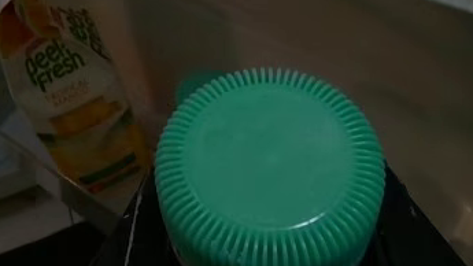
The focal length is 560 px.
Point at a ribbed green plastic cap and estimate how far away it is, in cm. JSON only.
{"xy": [270, 165], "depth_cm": 7.0}
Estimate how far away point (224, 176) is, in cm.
6.9
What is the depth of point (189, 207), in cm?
6.7
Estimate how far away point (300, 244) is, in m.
0.06
